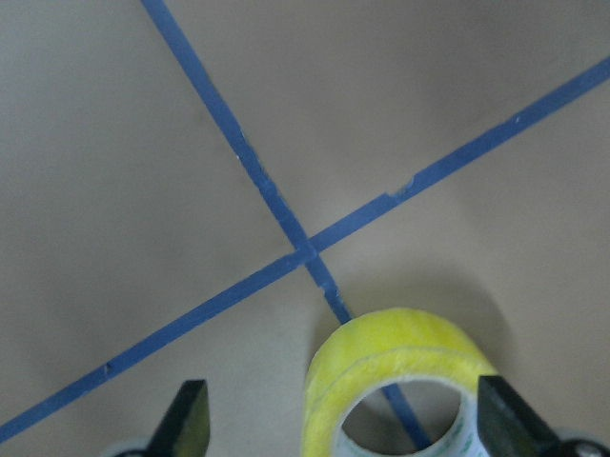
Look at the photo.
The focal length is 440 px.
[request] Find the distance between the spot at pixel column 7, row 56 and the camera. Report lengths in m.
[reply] 0.252
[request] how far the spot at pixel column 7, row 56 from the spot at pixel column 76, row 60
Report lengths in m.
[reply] 0.041
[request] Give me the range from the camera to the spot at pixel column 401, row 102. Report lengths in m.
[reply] 0.251
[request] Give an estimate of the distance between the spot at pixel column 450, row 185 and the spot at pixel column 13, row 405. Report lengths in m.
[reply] 0.312
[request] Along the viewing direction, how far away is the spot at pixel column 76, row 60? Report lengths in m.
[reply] 0.252
